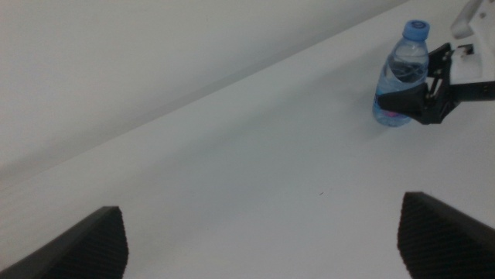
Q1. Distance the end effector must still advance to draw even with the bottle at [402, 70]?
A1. The bottle at [402, 70] is 38.7 cm ahead.

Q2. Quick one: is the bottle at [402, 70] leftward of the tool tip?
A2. Nope

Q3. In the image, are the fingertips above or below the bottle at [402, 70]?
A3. In the image, the fingertips are below the bottle at [402, 70].

